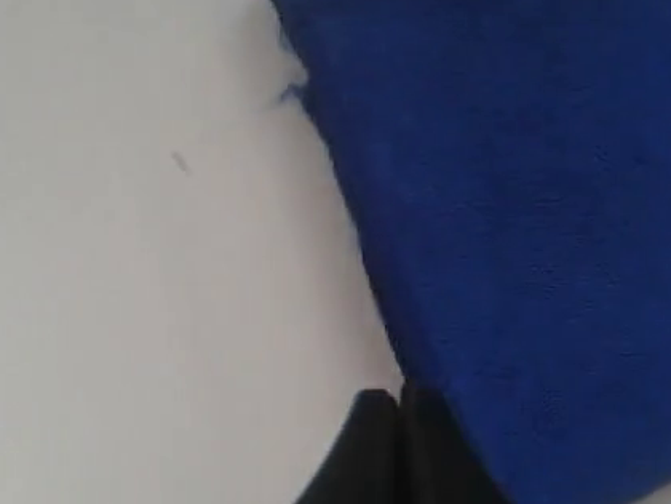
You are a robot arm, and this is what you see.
What's the depth to the surface at (512, 311)?
23.6 cm

Estimate the distance that separates the surface at (419, 324) and the surface at (55, 269).
10.3 cm

depth of the surface at (321, 472)
9.2 cm

Between the surface at (483, 42) and the surface at (512, 311), what's the distance?
8.1 cm

